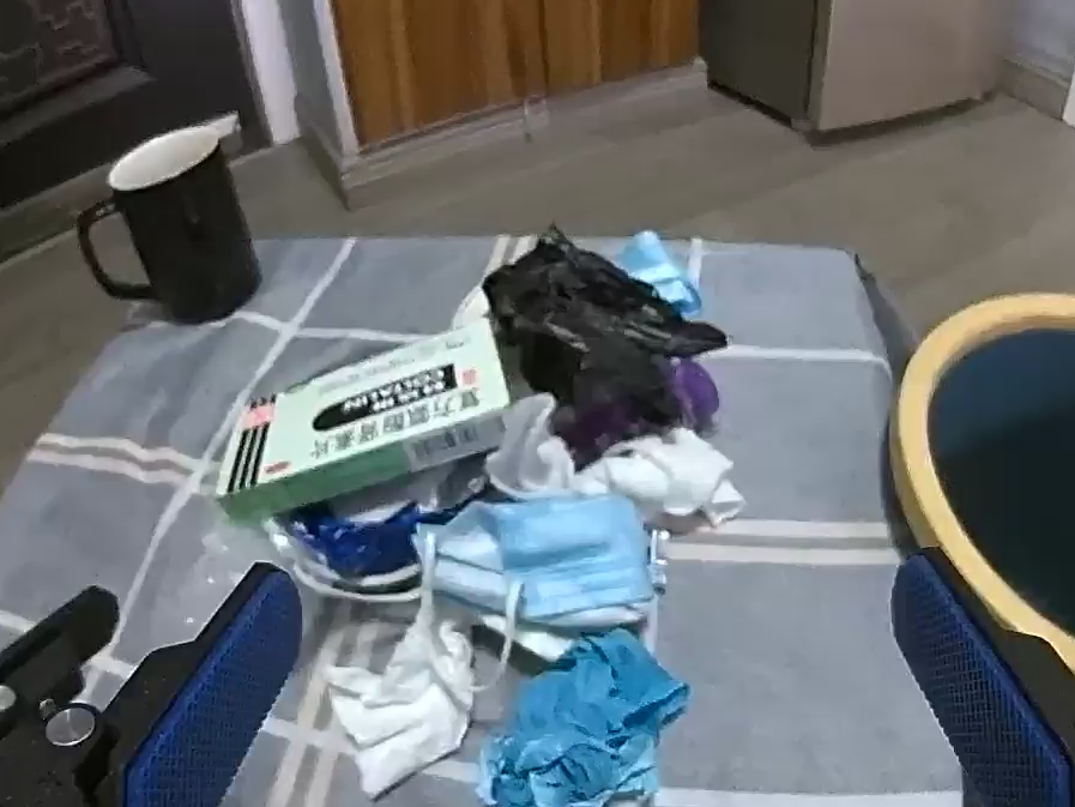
Could you tell me the width of the blue face mask at <569, 565>?
Options: 0.022 m | 0.046 m
0.046 m
Need the blue face mask at <569, 565>'s length.
Options: 0.045 m | 0.082 m
0.082 m
Could you figure out which of the black mug at <176, 197> and the green COLTALIN box at <409, 408> is farther away?
Options: the black mug | the green COLTALIN box
the black mug
